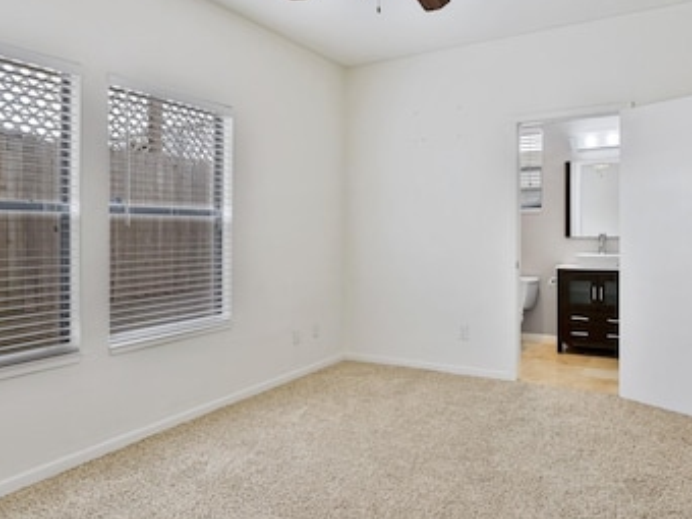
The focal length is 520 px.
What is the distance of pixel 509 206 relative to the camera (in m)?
3.96

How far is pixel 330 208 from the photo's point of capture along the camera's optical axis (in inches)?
180

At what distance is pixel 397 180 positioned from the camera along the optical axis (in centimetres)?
447

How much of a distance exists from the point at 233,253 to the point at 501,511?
7.72 ft

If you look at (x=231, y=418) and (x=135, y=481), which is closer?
(x=135, y=481)

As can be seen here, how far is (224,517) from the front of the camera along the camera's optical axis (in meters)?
2.19

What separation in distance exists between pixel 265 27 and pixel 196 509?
3151 mm

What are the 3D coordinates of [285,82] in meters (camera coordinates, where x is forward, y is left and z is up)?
(4.05, 0.45, 1.39)

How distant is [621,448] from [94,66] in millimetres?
3431

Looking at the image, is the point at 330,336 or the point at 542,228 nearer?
the point at 330,336

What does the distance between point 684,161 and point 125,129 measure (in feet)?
11.1

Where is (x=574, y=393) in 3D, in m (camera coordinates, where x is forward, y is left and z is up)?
(3.61, -1.65, -0.96)

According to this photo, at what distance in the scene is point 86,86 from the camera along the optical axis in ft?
9.06

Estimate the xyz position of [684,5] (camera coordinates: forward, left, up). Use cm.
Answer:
(321, -226, 169)

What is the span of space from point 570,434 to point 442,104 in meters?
2.69

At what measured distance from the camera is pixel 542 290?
18.3 feet

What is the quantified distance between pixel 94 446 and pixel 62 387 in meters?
0.37

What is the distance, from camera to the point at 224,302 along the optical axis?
3.63 m

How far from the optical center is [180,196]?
3.32 metres

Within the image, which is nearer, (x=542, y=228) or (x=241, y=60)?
(x=241, y=60)

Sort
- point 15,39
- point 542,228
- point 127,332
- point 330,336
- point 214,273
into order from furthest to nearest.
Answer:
point 542,228 > point 330,336 > point 214,273 > point 127,332 > point 15,39

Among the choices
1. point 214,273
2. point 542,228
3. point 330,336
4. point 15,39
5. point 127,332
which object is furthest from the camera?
point 542,228

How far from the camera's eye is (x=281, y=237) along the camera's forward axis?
4069mm
